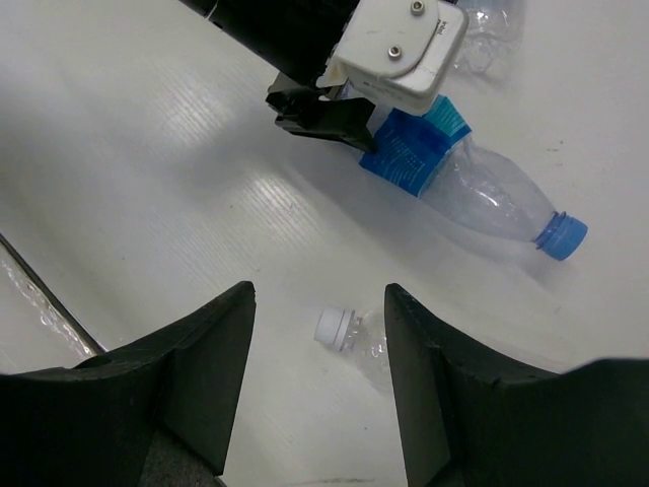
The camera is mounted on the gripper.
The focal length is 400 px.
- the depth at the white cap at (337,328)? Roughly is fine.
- roughly 11 inches
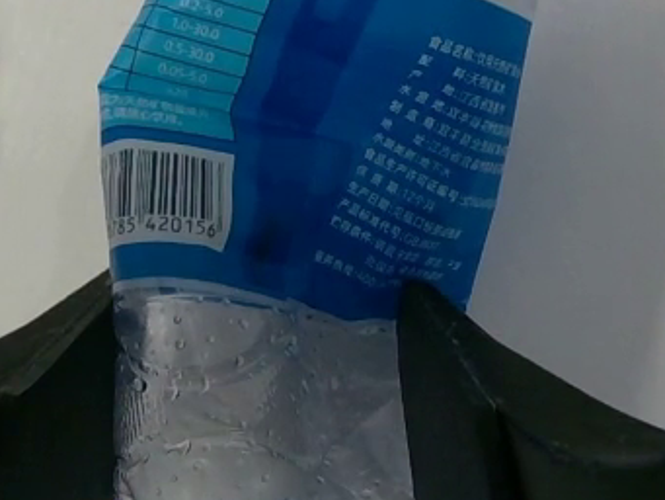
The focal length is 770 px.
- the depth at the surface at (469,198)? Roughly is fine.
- roughly 5 inches
